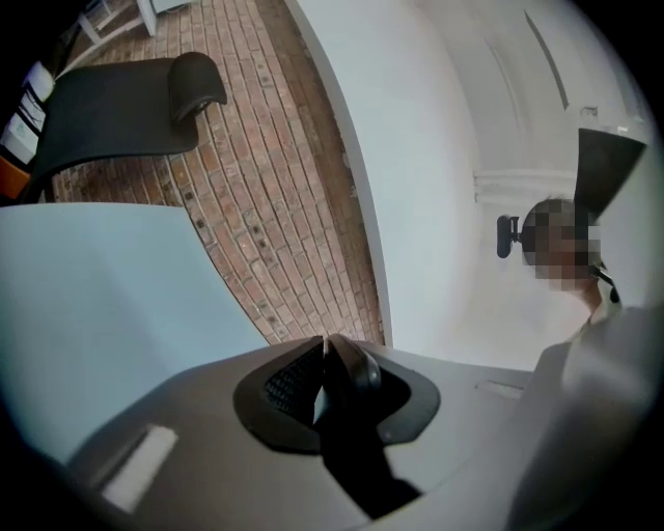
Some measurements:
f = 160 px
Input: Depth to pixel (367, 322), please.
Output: 40.6 in
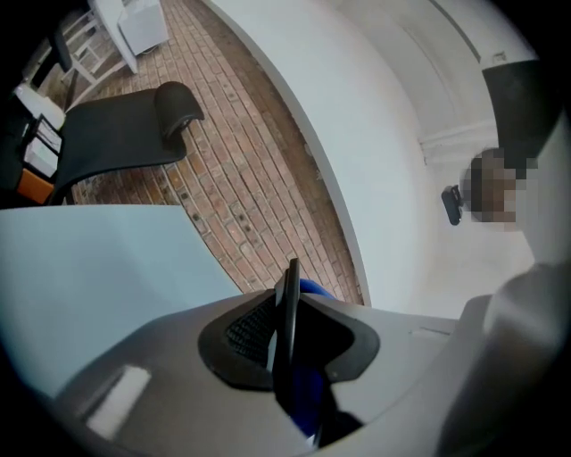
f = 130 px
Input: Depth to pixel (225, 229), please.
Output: 23.4 in
